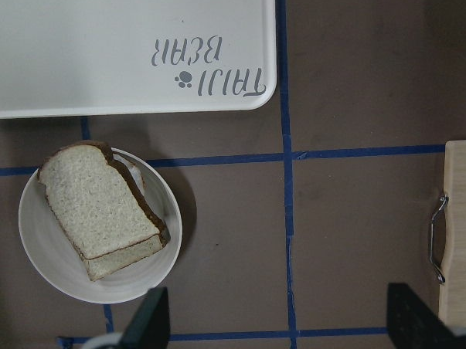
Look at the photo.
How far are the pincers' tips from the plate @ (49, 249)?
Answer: 40.3cm.
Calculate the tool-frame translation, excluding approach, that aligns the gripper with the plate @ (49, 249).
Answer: 26.8cm to the left, 7.8cm down.
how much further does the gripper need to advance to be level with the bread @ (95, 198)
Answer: 25.9cm.
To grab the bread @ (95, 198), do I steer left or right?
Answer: Left.
